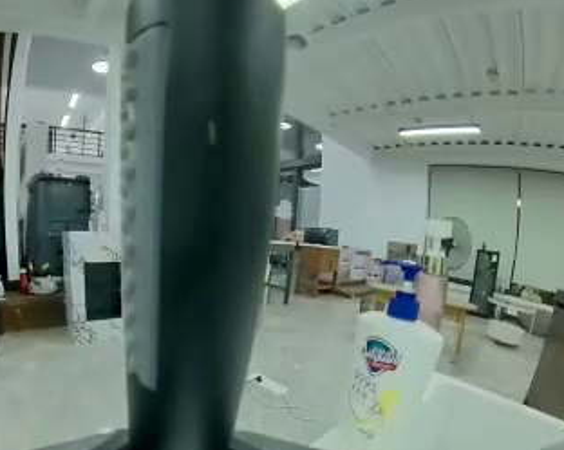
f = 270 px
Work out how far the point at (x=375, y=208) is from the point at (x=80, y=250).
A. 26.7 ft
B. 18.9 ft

B.

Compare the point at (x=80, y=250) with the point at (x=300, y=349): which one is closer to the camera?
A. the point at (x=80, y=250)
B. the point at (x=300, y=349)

A.

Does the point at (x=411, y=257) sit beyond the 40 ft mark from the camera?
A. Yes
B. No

B.

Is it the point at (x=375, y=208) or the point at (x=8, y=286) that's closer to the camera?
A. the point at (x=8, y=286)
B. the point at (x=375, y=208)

A.

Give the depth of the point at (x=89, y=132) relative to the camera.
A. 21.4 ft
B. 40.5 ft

A.

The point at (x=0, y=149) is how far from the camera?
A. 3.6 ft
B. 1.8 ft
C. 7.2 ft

C.

